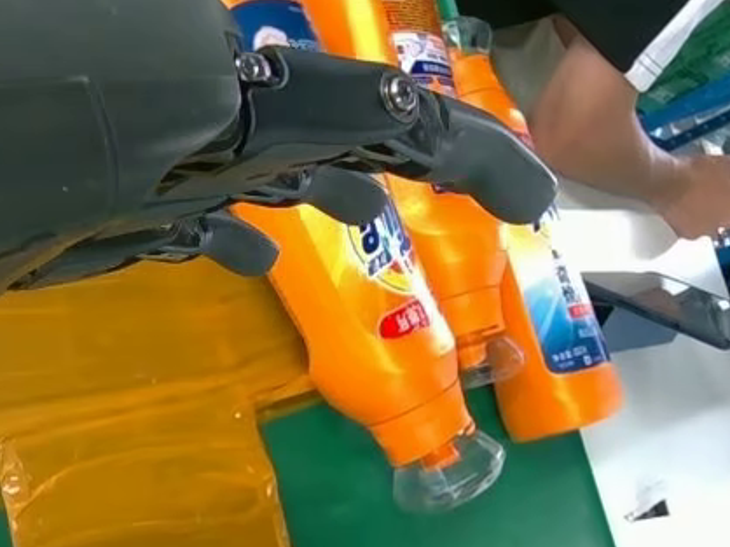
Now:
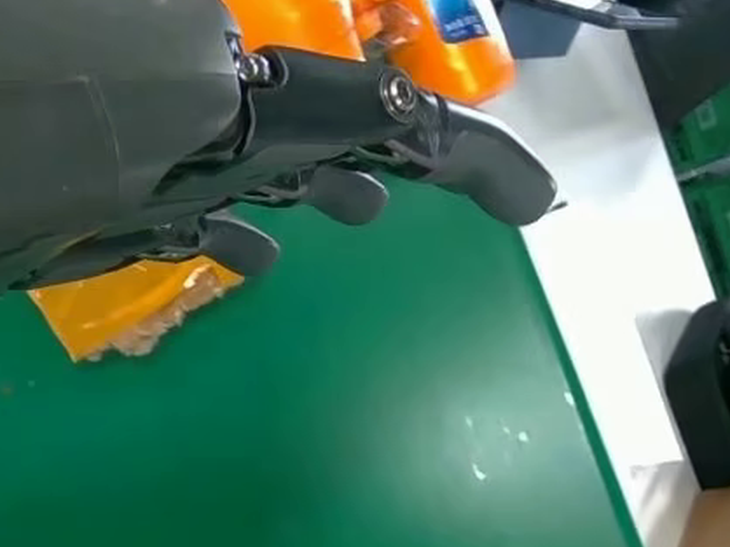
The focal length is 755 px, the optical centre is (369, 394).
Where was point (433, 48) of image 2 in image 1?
[539, 377]
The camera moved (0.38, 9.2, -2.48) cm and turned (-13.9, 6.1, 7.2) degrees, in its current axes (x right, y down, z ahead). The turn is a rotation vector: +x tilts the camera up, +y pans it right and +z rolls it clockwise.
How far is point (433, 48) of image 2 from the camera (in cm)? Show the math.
Same point in image 1: (539, 377)
Lens distortion: small
Corrected for the turn = (539, 377) rotated by (13.9, -6.1, -7.2) degrees = (446, 174)
Parallax in y = 174 − 48 = 126 px
Pixels from centre = 174 − 394 = -220 px
Depth = (focal length × move down − pixels from centre × move ahead) ÷ parallax = (755 × 9.2 − (-220) × (-2.48)) ÷ 126 = (6946 − 545.6) ÷ 126 = 6400.4 ÷ 126 = 50.8 cm
